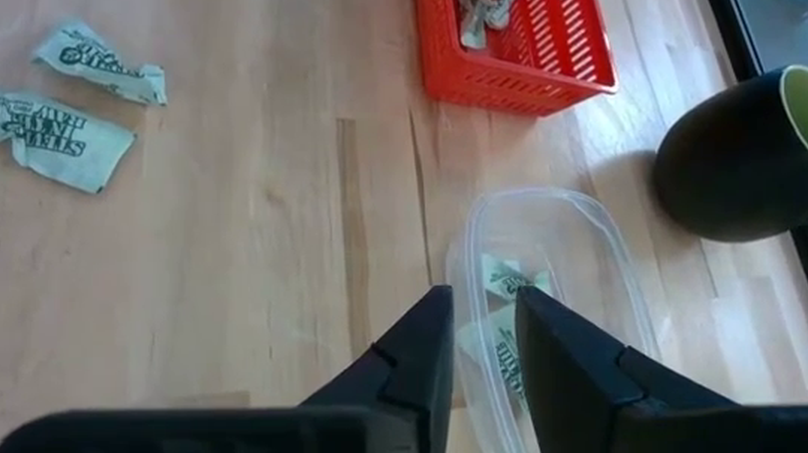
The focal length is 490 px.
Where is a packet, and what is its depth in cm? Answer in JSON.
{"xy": [71, 147], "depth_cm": 19.4}
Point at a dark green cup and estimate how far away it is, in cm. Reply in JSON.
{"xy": [766, 159], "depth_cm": 28.1}
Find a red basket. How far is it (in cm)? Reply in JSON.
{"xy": [503, 79], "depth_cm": 27.0}
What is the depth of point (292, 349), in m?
0.213
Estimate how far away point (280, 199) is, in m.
0.232
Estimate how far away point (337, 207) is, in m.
0.244
